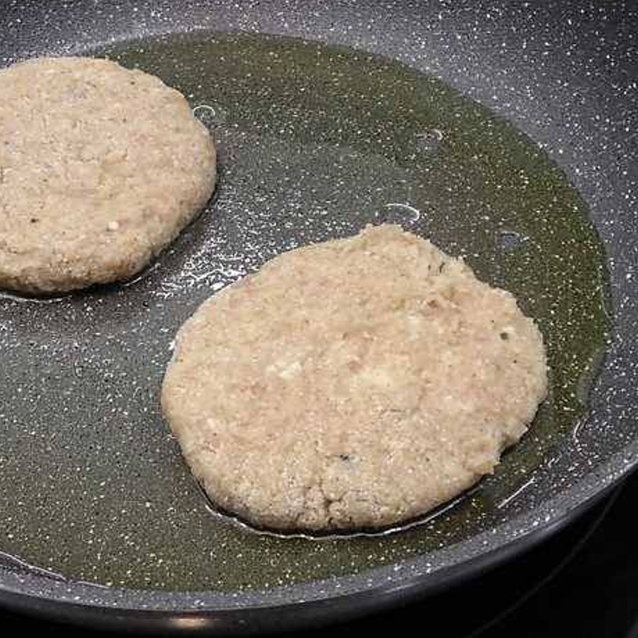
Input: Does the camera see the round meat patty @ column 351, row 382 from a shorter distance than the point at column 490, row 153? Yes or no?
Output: yes
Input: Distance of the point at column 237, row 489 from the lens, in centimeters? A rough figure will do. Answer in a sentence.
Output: In camera coordinates, the point at column 237, row 489 has a depth of 47 cm.
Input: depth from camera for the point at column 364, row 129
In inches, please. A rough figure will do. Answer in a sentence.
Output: The distance from the camera to the point at column 364, row 129 is 23 in.
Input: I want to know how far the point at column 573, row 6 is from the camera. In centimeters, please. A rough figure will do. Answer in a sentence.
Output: The range from the camera to the point at column 573, row 6 is 59 cm.
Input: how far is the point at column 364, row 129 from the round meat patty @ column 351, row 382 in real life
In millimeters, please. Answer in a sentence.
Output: From the round meat patty @ column 351, row 382 to the point at column 364, row 129 it is 120 mm.
